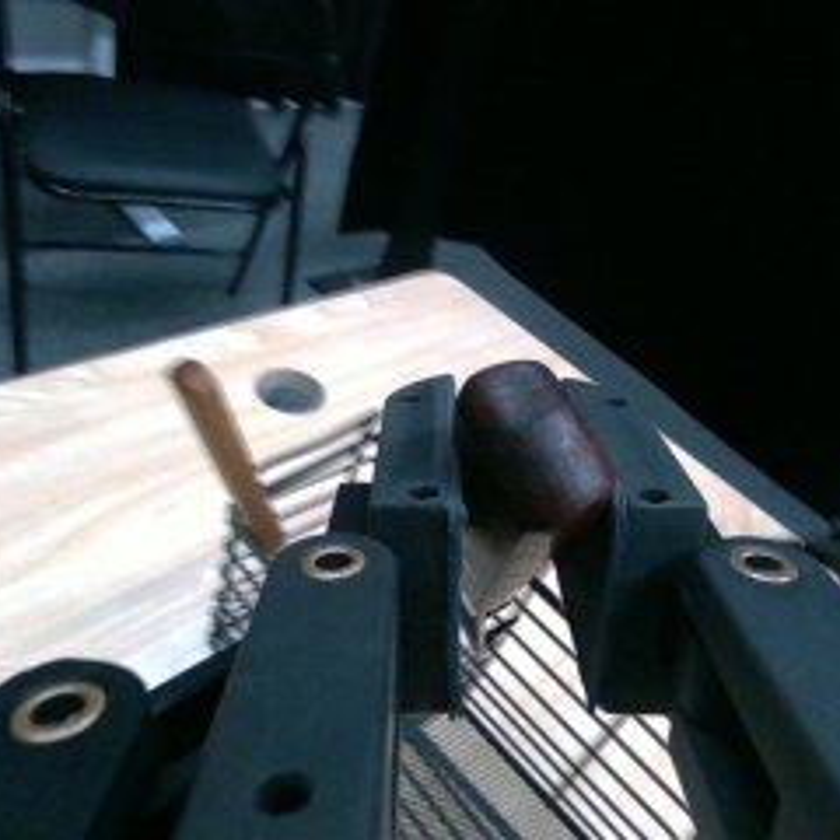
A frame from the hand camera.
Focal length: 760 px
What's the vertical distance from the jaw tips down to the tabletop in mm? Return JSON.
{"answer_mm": 275}

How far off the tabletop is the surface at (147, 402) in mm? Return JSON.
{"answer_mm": 0}

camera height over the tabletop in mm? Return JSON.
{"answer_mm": 348}

